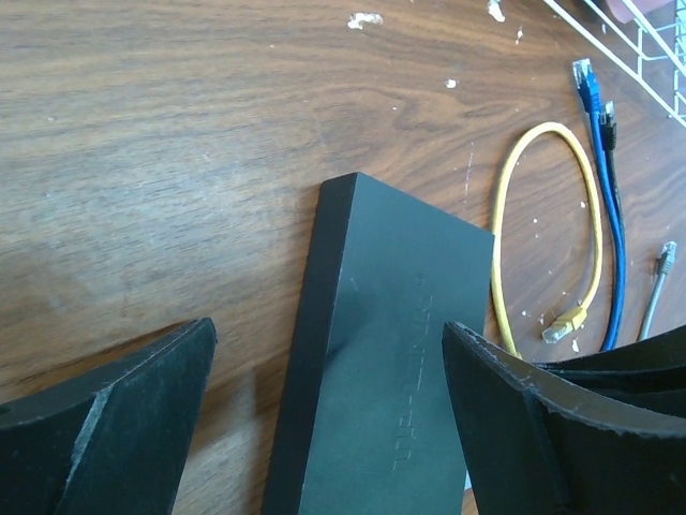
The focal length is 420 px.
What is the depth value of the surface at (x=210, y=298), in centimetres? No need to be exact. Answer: The surface at (x=210, y=298) sits about 16 cm away.
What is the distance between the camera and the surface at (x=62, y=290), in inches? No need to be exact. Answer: Around 5 in.
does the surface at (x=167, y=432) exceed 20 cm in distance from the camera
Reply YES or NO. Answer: NO
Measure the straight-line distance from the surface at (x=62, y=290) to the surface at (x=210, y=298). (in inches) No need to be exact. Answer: I get 2 in.
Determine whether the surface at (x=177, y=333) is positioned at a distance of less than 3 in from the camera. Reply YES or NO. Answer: NO
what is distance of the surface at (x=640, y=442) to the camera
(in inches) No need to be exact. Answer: About 2 in.
